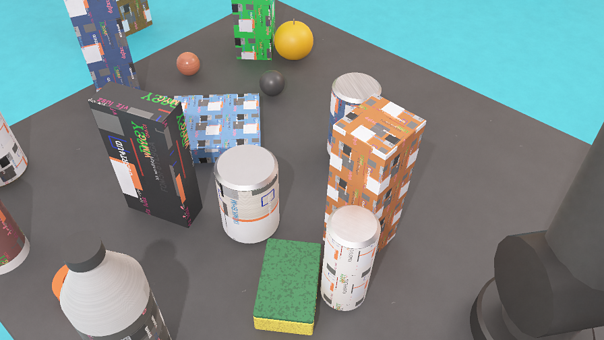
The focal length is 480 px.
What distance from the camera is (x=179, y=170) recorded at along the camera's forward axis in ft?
1.836

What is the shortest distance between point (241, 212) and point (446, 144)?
358mm

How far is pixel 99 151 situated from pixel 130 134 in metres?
0.222

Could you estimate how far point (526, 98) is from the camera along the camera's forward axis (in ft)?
6.910

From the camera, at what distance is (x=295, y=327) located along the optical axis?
52.1 cm

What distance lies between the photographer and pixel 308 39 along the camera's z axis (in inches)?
33.61

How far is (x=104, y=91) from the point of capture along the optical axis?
0.526 metres

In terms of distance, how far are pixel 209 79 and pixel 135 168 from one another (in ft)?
1.034

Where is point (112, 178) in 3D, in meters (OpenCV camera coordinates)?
(-0.269, 0.012, 0.684)

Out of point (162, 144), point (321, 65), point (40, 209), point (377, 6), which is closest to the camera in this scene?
point (162, 144)

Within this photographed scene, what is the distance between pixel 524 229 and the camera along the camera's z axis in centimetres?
63.8

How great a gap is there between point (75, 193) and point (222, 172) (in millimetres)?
251

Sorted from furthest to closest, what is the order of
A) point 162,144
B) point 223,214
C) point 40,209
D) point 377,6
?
point 377,6 → point 40,209 → point 223,214 → point 162,144

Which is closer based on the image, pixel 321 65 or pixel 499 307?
pixel 499 307

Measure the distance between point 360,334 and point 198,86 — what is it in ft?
1.649

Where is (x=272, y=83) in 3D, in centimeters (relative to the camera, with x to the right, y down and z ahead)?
(-4.8, -14.1, 78.7)

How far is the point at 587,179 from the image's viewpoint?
36.6cm

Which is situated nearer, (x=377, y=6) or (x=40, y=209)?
(x=40, y=209)

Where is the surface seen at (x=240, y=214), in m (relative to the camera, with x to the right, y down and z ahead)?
(-0.072, 0.052, 0.565)

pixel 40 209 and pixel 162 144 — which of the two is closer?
pixel 162 144

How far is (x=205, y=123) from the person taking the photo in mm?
725

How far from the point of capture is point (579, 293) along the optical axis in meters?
0.402

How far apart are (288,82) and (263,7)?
131 mm
